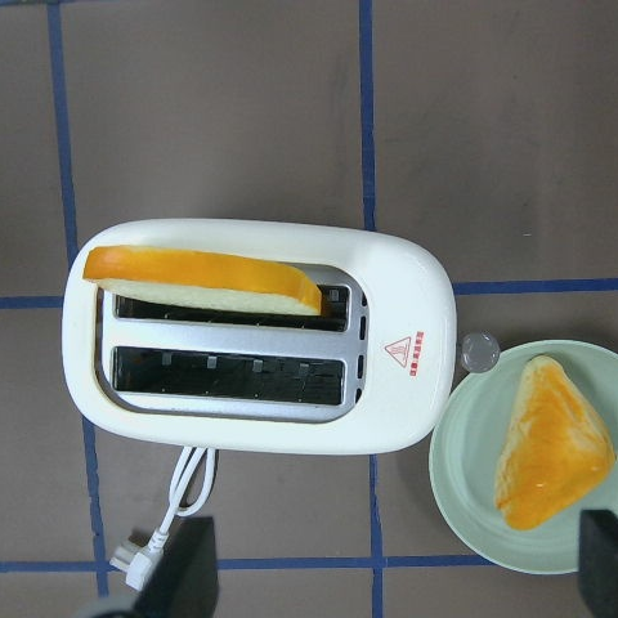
[request] Planning a pinch grasp on the white two-slot toaster: how wide is it in centimetres? Round it.
[reply] 13cm.
[request] Estimate the actual length of the white two-slot toaster. (Unit: centimetres) Round it.
[reply] 22cm.
[request] Please tell me the depth of the white two-slot toaster as seen from the camera. (Unit: centimetres) Round it.
[reply] 34cm.
